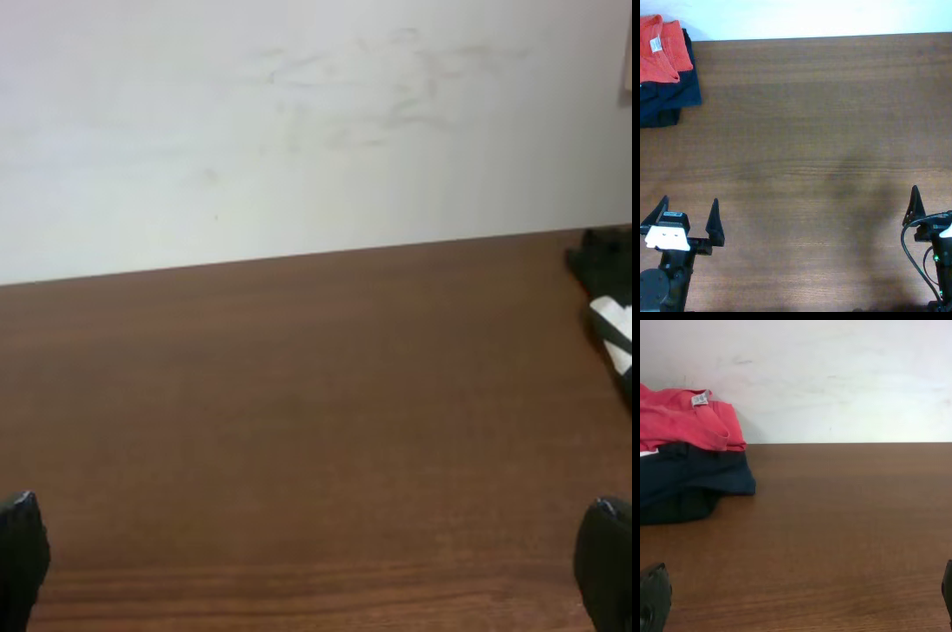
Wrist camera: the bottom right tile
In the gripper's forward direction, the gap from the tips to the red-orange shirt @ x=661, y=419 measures 32.1cm.
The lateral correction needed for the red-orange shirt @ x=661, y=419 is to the left.
